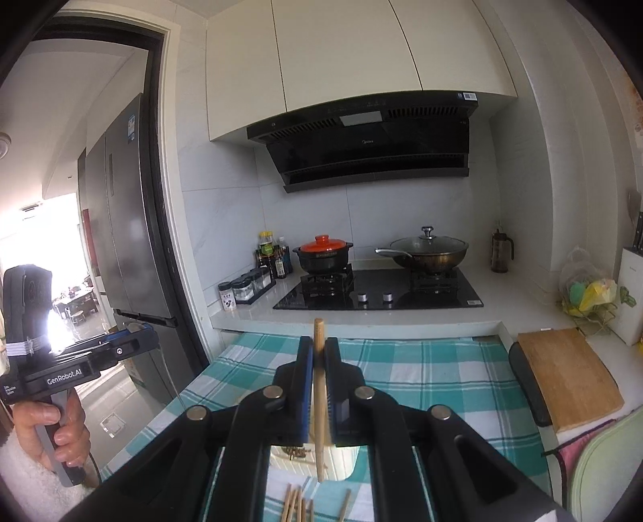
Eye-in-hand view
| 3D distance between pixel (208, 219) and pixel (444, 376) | 38.2 in |
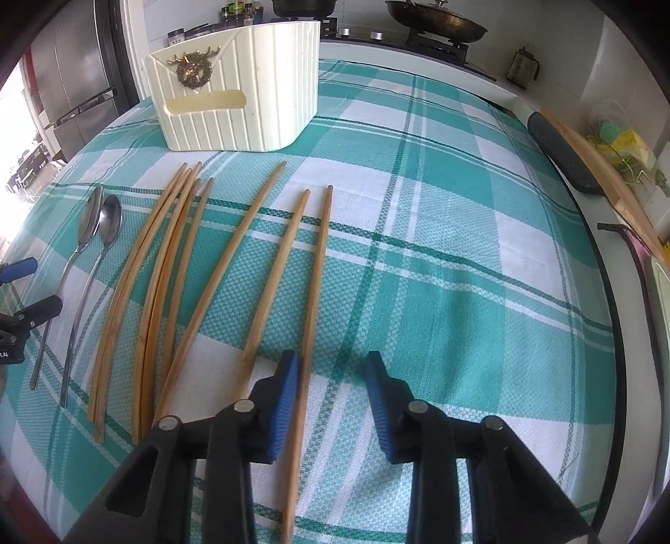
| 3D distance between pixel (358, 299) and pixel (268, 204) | 3.8 in |
